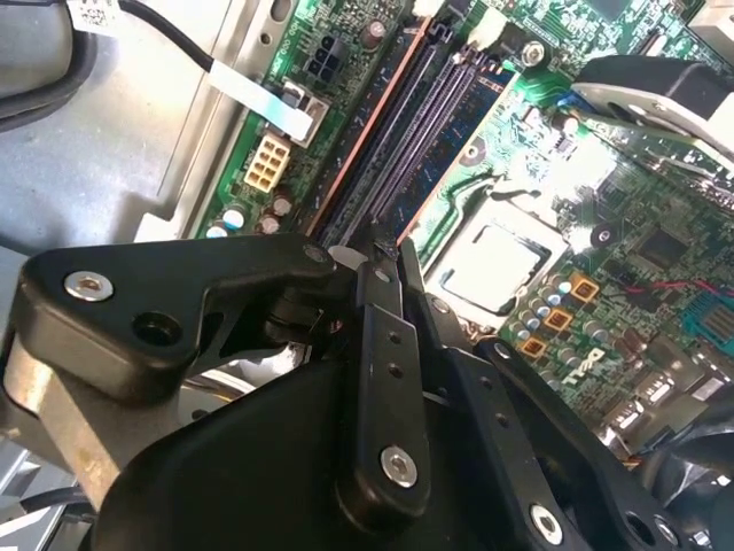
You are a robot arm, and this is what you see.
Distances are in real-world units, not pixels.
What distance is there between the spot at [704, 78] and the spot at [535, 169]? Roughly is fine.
78 mm.
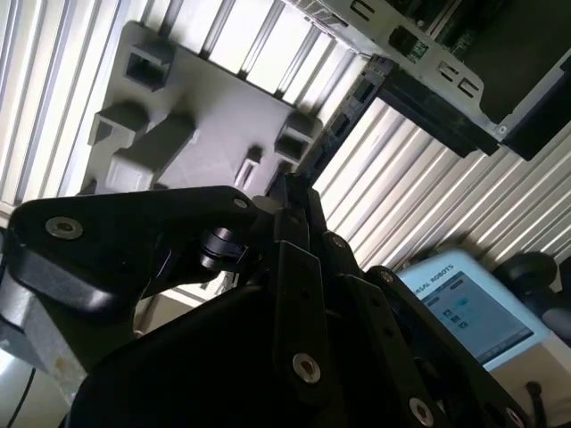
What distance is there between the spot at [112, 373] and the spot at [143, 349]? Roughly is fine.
6 mm.
